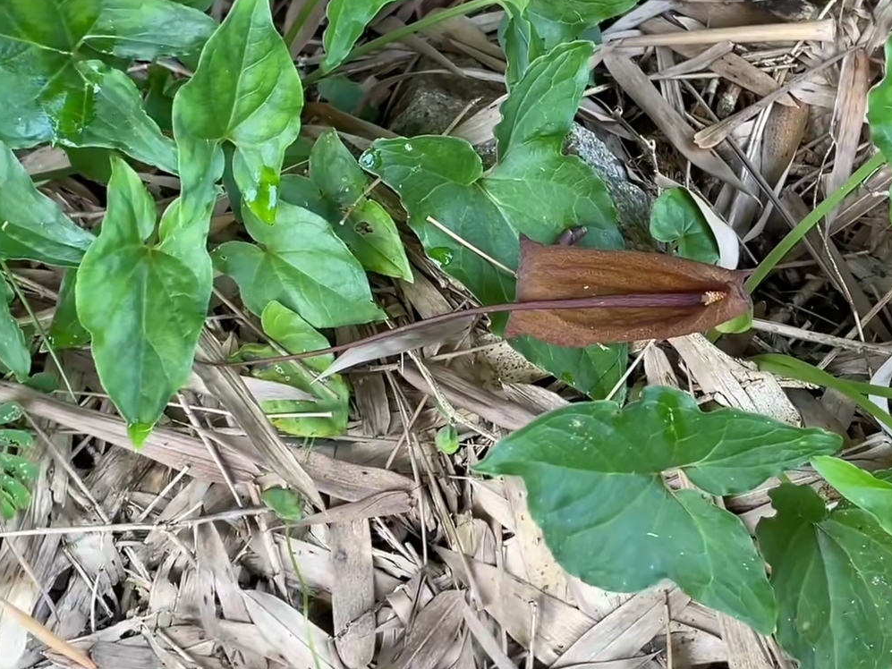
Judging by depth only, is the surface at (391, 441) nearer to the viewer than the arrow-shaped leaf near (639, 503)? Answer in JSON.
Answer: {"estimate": false}
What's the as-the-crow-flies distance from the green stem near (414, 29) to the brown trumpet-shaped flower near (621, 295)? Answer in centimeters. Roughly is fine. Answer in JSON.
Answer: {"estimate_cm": 11}
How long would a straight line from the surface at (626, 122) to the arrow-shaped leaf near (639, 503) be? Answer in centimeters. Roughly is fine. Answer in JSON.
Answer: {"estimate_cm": 14}
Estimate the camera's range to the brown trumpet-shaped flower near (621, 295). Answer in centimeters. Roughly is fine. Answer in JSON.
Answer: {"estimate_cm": 31}
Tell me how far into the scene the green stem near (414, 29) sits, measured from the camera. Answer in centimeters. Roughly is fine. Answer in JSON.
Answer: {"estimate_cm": 37}
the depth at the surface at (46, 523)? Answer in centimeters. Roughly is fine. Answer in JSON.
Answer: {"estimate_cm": 36}
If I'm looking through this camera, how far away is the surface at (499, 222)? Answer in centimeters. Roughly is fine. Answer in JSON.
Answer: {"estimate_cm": 35}
